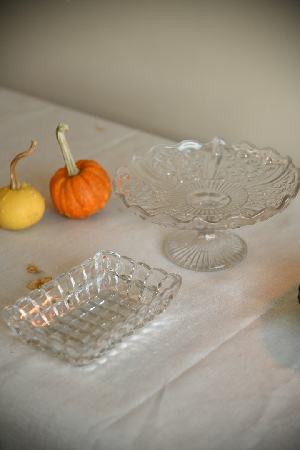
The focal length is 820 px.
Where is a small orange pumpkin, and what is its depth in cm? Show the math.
Pixel: (78, 183)
Opposite edges: (59, 123), (88, 215)
Size in pixels = sqrt((88 - 59)^2 + (215 - 123)^2) = 96 px
Physical size ≈ 12.7 cm
Depth = focal length * physical size / size in pixels = 820 * 12.7 / 96 = 108.5 cm
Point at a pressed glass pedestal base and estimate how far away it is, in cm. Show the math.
Pixel: (205, 249)
Opposite edges: (165, 248), (246, 251)
Size in pixels = sqrt((246 - 165)^2 + (251 - 248)^2) = 81 px
Physical size ≈ 10.1 cm
Depth = focal length * physical size / size in pixels = 820 * 10.1 / 81 = 102.2 cm
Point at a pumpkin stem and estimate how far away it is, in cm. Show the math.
Pixel: (66, 150)
Opposite edges: (58, 123), (73, 176)
Size in pixels = sqrt((73 - 58)^2 + (176 - 123)^2) = 55 px
Physical size ≈ 7.1 cm
Depth = focal length * physical size / size in pixels = 820 * 7.1 / 55 = 105.9 cm
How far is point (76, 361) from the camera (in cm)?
85.6
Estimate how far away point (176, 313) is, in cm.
93.1
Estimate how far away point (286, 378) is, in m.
0.853
